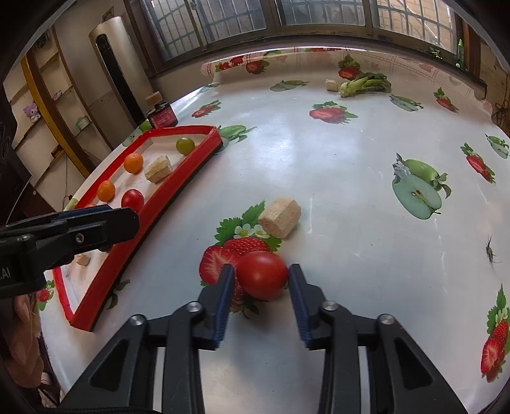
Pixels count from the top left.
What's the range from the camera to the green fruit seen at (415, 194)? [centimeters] about 14.6 cm
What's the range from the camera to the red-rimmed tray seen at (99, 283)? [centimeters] about 13.5 cm
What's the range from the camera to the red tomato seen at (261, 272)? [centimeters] about 11.2 cm
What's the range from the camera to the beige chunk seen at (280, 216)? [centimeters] about 13.8 cm
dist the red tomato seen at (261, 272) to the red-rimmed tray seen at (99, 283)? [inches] about 6.3 in
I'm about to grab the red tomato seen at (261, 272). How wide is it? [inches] about 1.3 in
